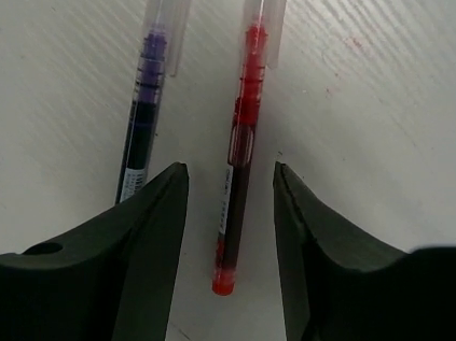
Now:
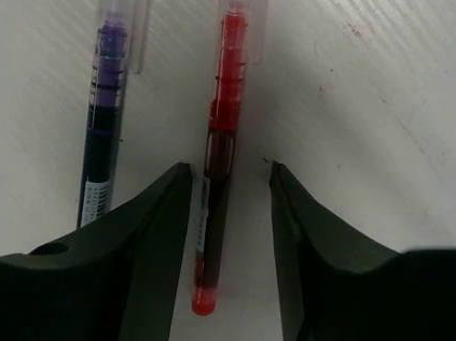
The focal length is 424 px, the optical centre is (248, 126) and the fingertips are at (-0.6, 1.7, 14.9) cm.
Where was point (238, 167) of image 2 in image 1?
[257, 158]
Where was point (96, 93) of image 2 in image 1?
[139, 90]
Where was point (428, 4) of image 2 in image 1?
[415, 20]
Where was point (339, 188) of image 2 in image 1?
[344, 180]
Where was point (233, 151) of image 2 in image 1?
[253, 142]
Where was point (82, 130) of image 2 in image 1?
[124, 124]
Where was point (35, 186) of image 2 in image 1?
[78, 175]
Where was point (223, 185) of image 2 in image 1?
[242, 174]
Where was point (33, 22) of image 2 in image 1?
[89, 32]
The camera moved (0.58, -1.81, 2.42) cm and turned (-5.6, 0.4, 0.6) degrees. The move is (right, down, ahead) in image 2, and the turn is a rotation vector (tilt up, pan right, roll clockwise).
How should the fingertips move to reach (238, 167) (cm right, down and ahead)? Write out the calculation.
Same point in image 1: (257, 158)
Lens distortion: small
Without the rotation = (257, 158) rotated by (5.6, -0.4, -0.6) degrees = (254, 116)
Disparity in y = 116 - 167 = -51 px
Pixels from centre = 116 - 126 = -10 px
Depth = (focal length * move down - pixels from centre * move ahead) / disparity = (424 * (-1.81) - (-10) * 2.42) / (-51) = (-767.44 - (-24.2)) / (-51) = -743.24 / (-51) = 14.6 cm
Right of the camera = (x - centre x) * depth / focal length = (238 - 248) * 14.6 / 424 = -0.3 cm
Down from the camera = (y - centre y) * depth / focal length = (167 - 126) * 14.6 / 424 = 1.4 cm
Offset = (right, down, depth) - fingertips = (-0.3, 1.4, 14.6) - (-0.6, 1.7, 14.9) = (0.3, -0.3, -0.3) cm
Would the fingertips close on that exact spot? yes
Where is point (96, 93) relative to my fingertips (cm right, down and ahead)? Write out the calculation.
Same point in image 1: (139, 90)
Lens distortion: small
Without the rotation = (139, 90) rotated by (5.6, -0.4, -0.6) degrees = (134, 49)
Disparity in y = 49 - 93 = -44 px
Pixels from centre = 49 - 126 = -77 px
Depth = (focal length * move down - pixels from centre * move ahead) / disparity = (424 * (-1.81) - (-77) * 2.42) / (-44) = (-767.44 - (-186.34)) / (-44) = -581.1 / (-44) = 13.2 cm
Right of the camera = (x - centre x) * depth / focal length = (96 - 248) * 13.2 / 424 = -4.7 cm
Down from the camera = (y - centre y) * depth / focal length = (93 - 126) * 13.2 / 424 = -1.0 cm
Offset = (right, down, depth) - fingertips = (-4.7, -1.0, 13.2) - (-0.6, 1.7, 14.9) = (-4.1, -2.7, -1.7) cm
Would the fingertips close on that exact spot? no
